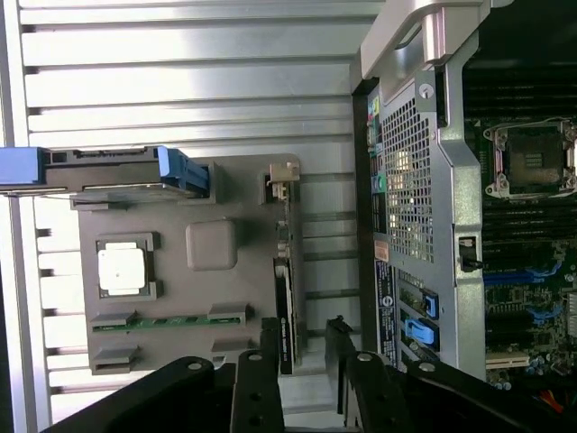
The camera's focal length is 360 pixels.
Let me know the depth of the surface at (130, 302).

I'd say 0.35 meters.

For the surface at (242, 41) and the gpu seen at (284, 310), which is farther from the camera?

The surface at (242, 41) is deeper.

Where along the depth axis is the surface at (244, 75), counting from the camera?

Maybe 0.36 meters.

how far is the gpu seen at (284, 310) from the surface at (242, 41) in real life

They're about 0.26 meters apart.

